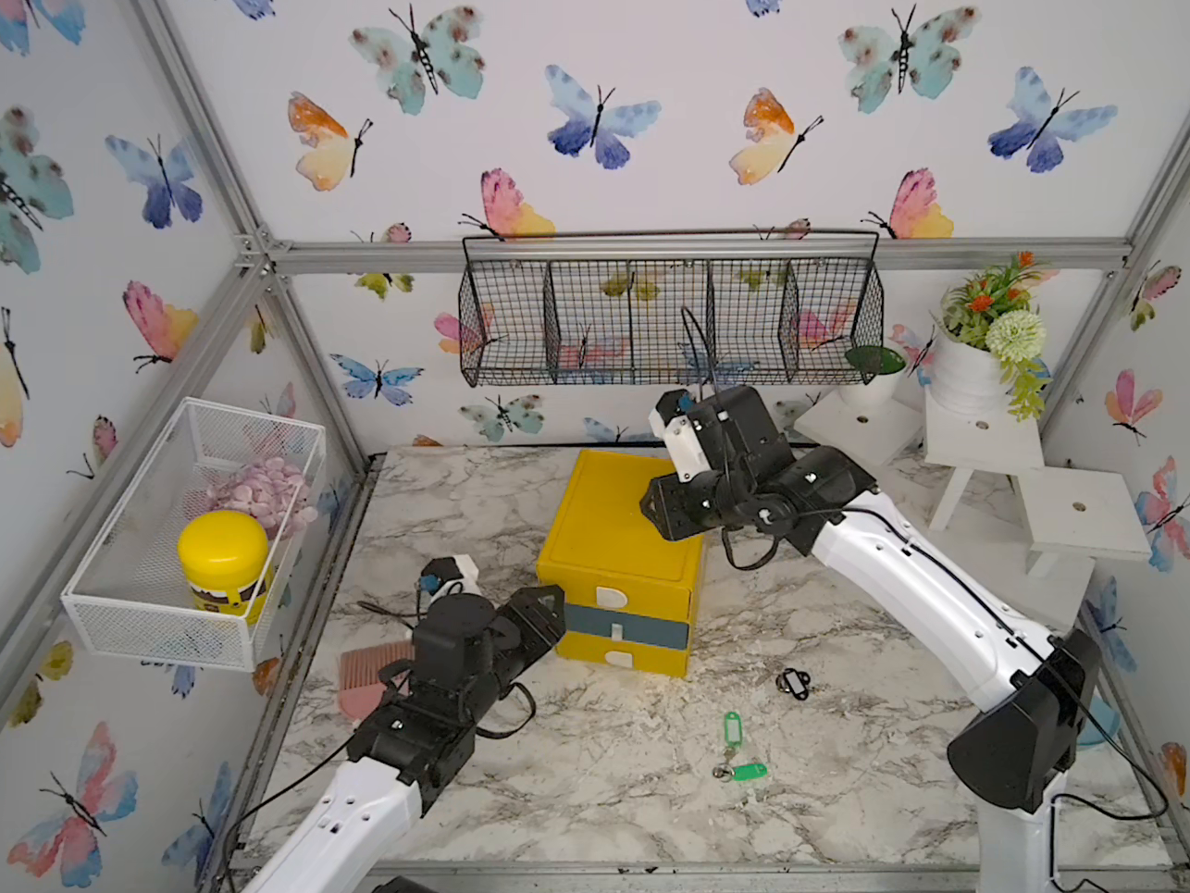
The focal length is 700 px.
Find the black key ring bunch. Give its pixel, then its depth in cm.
(794, 681), 96.3 cm
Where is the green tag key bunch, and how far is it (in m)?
(726, 772), 0.884 m
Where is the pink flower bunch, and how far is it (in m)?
(269, 490), 0.701 m
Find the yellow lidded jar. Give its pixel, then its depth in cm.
(223, 553), 64.6 cm
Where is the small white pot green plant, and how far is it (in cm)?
(875, 368), 103.8 cm
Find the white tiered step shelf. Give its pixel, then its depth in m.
(1036, 534), 0.929 m
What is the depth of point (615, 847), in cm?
83.6
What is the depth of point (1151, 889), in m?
0.823
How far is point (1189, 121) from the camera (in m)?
0.831
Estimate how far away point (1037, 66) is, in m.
0.812
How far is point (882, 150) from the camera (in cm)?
88.2
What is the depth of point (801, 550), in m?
0.578
